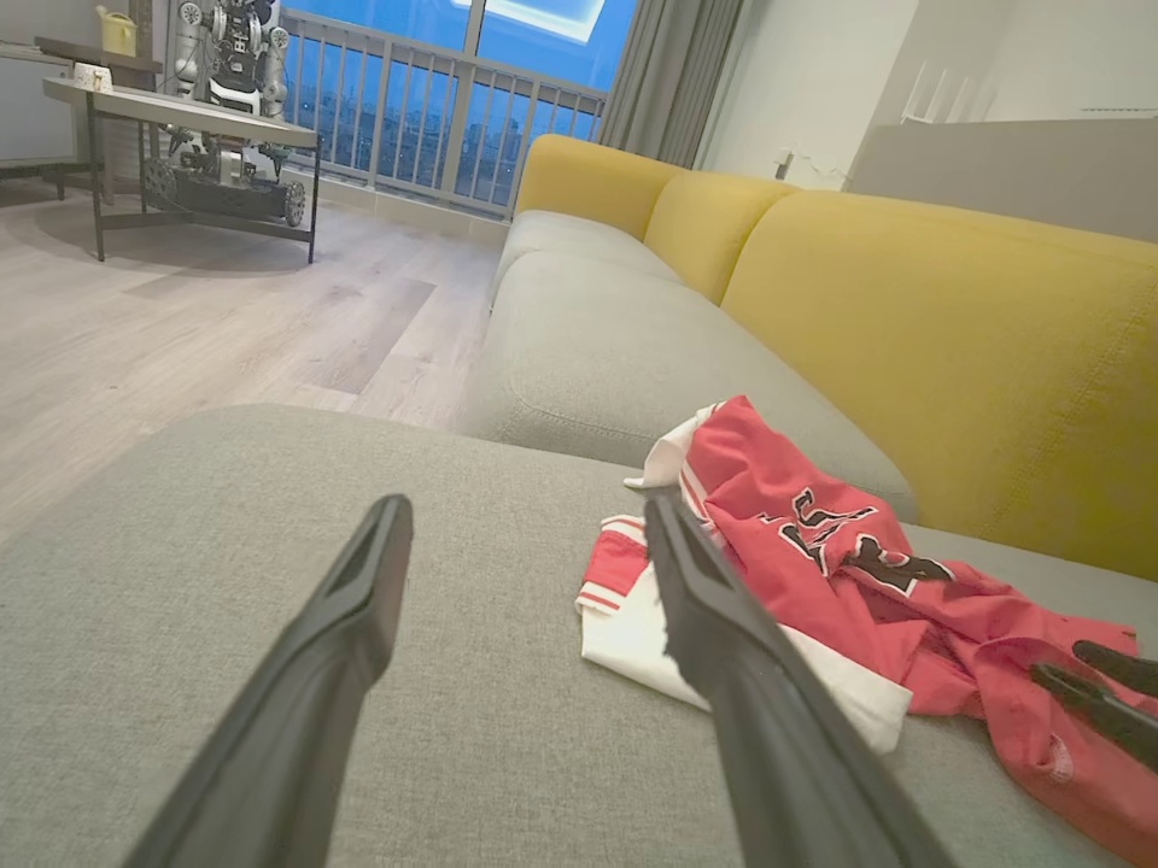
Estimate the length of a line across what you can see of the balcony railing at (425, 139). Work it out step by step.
Real span ~ 74.6 cm
Opposite edges: (411, 194), (447, 55)
Apparent span = sqrt((447 - 411)**2 + (194 - 55)**2) = 144 px
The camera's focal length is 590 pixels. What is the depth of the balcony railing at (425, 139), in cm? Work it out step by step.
Distance from the camera = focal length * real span / apparent span = 590 * 74.6 / 144 = 305.7 cm
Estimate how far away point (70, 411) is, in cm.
100.3
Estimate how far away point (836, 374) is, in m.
0.975
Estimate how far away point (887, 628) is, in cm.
32.1
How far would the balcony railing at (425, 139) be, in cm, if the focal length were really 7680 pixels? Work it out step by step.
Distance from the camera = focal length * real span / apparent span = 7680 * 74.6 / 144 = 3978.7 cm
